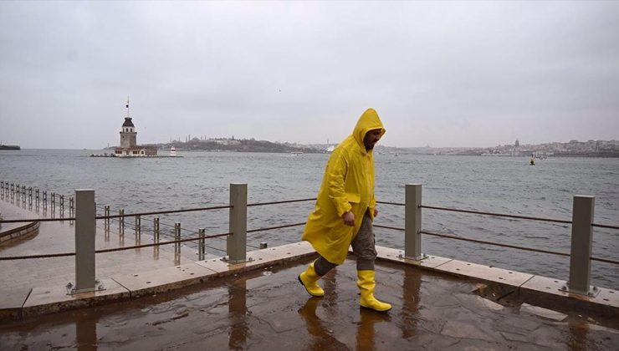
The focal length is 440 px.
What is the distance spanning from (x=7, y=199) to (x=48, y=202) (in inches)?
149

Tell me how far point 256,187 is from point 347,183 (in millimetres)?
45819

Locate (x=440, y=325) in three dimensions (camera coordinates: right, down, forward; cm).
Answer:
(123, 141, 411)

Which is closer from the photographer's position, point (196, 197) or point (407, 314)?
point (407, 314)

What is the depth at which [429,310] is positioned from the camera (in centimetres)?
450

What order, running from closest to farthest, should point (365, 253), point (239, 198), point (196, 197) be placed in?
point (365, 253)
point (239, 198)
point (196, 197)

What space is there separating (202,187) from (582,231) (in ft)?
156

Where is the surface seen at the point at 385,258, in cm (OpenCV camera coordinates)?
(112, 123, 644)

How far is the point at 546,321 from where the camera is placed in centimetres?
430

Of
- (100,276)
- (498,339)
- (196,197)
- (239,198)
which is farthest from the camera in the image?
(196,197)

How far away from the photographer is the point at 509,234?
22484 mm

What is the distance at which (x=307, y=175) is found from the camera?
77438 millimetres

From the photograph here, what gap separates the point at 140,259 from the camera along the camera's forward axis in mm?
10727

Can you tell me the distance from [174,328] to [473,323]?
9.19 ft

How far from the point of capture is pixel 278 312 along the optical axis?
438 centimetres

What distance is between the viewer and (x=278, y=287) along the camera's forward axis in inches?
206

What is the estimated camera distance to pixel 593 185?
192 ft

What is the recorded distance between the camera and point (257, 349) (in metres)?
3.53

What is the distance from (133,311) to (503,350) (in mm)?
3448

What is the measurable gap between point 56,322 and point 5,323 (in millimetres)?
449

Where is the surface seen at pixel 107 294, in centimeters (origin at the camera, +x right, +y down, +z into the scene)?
(-213, 126, 461)

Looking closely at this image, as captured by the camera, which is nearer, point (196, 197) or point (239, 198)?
point (239, 198)

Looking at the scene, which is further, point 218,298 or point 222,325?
point 218,298
